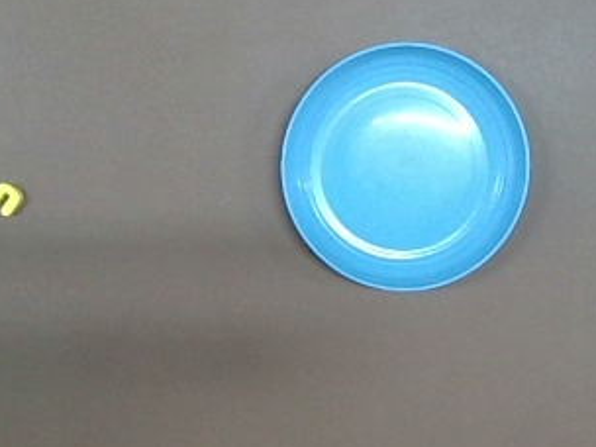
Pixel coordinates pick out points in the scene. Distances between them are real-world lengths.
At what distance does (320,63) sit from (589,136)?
0.226 m

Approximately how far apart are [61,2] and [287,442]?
0.414 metres

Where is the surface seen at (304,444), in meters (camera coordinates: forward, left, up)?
(0.658, -0.007, -0.192)

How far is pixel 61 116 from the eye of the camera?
63.9 centimetres

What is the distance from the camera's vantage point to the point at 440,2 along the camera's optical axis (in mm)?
603

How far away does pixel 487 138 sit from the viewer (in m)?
0.607

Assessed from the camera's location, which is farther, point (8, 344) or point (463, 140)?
point (8, 344)

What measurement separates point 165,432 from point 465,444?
261 millimetres

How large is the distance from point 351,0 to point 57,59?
246 millimetres

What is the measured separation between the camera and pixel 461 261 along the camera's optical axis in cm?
61.0

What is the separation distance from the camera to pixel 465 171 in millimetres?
613

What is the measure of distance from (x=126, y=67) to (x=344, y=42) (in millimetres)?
180

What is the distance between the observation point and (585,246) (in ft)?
2.026

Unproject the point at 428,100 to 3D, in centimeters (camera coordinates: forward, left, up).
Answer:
(60.9, -10.6, 9.9)

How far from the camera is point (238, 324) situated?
2.130 feet

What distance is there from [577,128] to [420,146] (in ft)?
0.421

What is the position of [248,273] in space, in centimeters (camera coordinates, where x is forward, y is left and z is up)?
(64.3, 4.1, -4.2)

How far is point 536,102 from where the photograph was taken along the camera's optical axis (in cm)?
60.7

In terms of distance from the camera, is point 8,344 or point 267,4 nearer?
point 267,4

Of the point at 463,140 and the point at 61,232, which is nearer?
the point at 463,140

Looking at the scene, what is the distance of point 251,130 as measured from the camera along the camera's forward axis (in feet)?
2.059
